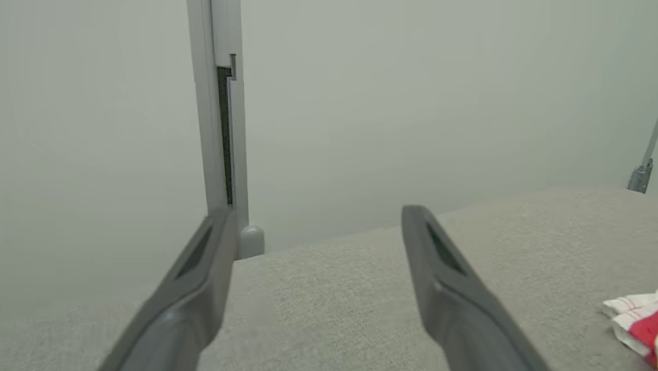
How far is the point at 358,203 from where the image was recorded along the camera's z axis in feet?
2.407

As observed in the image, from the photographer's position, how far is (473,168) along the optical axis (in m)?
0.820

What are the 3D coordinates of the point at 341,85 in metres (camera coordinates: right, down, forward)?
(0.018, -0.151, 0.633)

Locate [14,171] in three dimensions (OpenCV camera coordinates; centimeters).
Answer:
(-38.5, -1.7, 49.9)

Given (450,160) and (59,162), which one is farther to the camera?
(450,160)

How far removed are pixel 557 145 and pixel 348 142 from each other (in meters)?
0.520

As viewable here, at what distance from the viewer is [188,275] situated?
0.268 ft

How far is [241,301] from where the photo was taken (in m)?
0.304

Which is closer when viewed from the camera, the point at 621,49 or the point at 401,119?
the point at 401,119

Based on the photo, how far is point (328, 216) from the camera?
718mm

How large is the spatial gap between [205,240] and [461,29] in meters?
0.697

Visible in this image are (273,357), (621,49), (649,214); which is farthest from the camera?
(621,49)

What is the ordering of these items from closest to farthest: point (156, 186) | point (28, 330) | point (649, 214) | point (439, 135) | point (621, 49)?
point (28, 330) < point (649, 214) < point (156, 186) < point (439, 135) < point (621, 49)

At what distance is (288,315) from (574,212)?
358 millimetres

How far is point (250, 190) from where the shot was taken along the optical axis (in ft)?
2.097

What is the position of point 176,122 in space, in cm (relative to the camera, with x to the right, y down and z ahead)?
(-20.7, -8.5, 56.5)

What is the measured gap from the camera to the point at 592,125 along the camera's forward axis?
930 millimetres

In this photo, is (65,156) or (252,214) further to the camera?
(252,214)

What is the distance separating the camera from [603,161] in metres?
1.003

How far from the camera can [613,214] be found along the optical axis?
46.4 centimetres

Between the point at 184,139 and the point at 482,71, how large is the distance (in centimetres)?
51.7

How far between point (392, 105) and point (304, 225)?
24.5cm

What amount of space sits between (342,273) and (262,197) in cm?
33.6
